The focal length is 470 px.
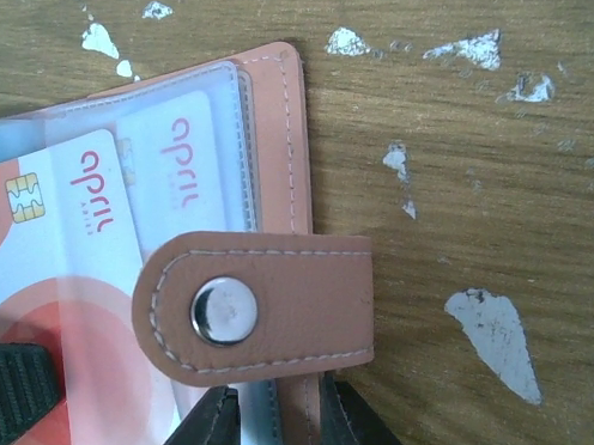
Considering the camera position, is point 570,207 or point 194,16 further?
point 194,16

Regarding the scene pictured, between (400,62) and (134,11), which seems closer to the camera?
(400,62)

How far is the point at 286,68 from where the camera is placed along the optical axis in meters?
0.10

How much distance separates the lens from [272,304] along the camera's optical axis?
66mm

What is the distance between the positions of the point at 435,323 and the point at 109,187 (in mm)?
78

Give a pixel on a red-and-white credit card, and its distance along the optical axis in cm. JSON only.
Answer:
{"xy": [26, 321], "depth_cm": 11.1}

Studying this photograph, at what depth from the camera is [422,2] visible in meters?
0.09

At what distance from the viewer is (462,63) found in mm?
87

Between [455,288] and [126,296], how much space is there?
0.234ft

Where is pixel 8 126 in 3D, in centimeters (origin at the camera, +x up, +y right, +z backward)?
(2.6, -7.7, -12.4)

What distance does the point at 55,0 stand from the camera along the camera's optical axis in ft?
0.42

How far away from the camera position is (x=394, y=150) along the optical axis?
92mm

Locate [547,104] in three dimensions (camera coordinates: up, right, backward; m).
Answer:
(0.020, 0.043, -0.082)

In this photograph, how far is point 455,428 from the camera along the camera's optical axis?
0.284ft

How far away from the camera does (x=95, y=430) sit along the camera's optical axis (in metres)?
0.11

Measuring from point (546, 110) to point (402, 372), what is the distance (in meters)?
0.05

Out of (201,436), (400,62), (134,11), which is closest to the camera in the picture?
(201,436)
